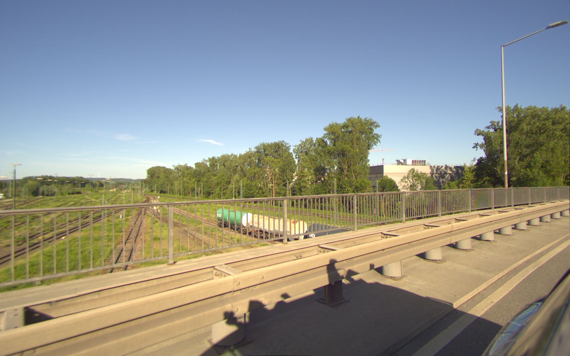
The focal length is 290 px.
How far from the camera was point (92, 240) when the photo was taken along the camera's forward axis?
52.3 m

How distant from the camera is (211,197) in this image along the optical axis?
5183mm

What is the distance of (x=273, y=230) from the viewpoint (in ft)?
165

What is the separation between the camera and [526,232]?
756 cm

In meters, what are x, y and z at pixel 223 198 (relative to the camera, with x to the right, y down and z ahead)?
(-1.06, 0.43, 5.43)

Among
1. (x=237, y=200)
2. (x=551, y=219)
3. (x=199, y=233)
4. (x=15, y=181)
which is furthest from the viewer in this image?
(x=199, y=233)

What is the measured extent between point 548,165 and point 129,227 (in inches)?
4156

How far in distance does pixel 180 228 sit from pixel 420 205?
210 feet

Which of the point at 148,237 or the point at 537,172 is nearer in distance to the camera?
the point at 148,237

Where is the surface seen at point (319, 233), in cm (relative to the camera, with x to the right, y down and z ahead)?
(539, 785, 4093)

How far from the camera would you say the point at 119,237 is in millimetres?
55842

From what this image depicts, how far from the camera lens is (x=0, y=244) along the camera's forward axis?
51385 mm

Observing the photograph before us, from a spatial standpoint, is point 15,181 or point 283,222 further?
point 283,222

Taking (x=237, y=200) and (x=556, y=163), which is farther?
(x=556, y=163)

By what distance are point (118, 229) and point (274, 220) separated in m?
36.7

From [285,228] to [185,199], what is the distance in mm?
43500

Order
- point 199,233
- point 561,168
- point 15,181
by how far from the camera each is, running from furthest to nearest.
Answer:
point 561,168
point 199,233
point 15,181

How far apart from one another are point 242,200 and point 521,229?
770 centimetres

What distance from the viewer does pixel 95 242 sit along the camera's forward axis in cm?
5121

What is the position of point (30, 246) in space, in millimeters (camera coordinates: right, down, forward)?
(-42275, 11732, 49686)

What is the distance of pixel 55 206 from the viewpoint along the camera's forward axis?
389cm

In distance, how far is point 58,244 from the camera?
4845 cm

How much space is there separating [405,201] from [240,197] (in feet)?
20.2
